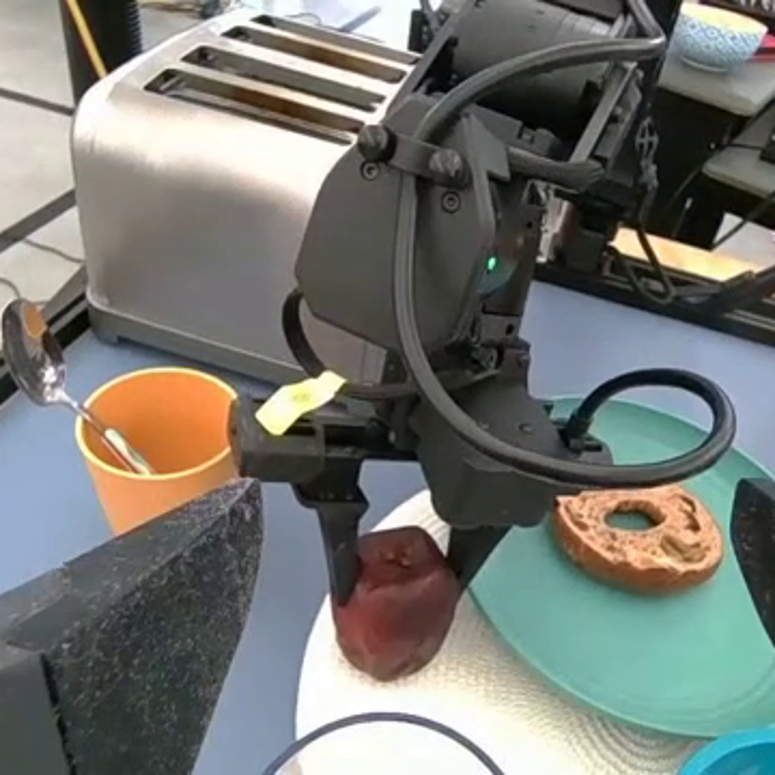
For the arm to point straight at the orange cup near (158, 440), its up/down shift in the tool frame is 10 centimeters down.
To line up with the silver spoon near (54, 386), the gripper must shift left.
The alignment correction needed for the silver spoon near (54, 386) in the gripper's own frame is 20 centimeters to the left and 5 centimeters down.
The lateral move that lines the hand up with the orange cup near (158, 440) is 17 centimeters to the left.
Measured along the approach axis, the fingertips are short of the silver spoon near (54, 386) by 21 centimeters.
